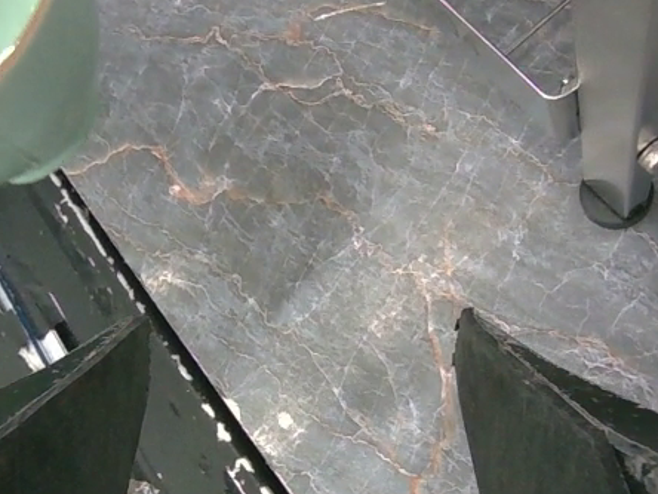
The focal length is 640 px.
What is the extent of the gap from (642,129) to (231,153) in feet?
0.625

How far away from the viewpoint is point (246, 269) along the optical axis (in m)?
0.282

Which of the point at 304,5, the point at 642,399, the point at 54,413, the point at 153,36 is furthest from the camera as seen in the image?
the point at 153,36

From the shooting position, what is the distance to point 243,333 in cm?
27.5

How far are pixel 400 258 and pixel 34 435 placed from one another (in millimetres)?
184

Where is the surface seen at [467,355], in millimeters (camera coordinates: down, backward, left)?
(23, -136, -29)

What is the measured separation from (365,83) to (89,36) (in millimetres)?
121

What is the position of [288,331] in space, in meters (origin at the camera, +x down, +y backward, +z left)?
(0.035, -0.267, 0.017)

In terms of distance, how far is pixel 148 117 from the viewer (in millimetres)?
327

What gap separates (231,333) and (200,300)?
2.3 centimetres

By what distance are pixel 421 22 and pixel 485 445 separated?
0.201 meters

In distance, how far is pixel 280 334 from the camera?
26.8 centimetres

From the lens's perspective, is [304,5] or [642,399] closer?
[642,399]

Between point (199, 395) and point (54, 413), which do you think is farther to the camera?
point (199, 395)

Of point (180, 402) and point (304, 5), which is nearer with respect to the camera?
point (180, 402)

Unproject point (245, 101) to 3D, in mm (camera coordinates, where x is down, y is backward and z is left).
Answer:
(-69, -303, 40)

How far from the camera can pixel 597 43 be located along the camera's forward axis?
0.426 feet

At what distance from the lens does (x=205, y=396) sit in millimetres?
277

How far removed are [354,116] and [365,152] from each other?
18 mm

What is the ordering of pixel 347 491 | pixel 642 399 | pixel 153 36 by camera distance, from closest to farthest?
pixel 642 399 < pixel 347 491 < pixel 153 36

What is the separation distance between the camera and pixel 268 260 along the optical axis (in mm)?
278

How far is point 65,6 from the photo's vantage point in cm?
18.2

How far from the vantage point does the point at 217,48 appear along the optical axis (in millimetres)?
318
